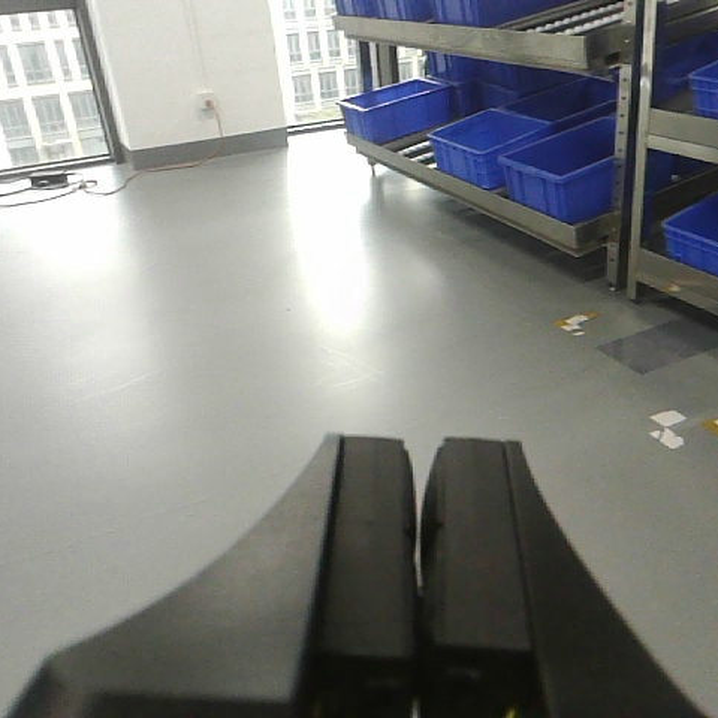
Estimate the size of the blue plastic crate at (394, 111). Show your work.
Physical span ≈ 48.1 cm
Edge pixels: (347, 126), (451, 94)
Span in the image = sqrt((451 - 347)^2 + (126 - 94)^2) = 109 px
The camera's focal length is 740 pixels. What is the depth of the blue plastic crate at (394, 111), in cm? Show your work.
Distance from the camera = focal length * physical span / span in the image = 740 * 48.1 / 109 = 326.6 cm
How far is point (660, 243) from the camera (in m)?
2.090
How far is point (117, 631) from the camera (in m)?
0.077
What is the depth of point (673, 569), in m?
1.269
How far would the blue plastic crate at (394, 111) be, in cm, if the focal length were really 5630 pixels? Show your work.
Distance from the camera = focal length * physical span / span in the image = 5630 * 48.1 / 109 = 2484.4 cm
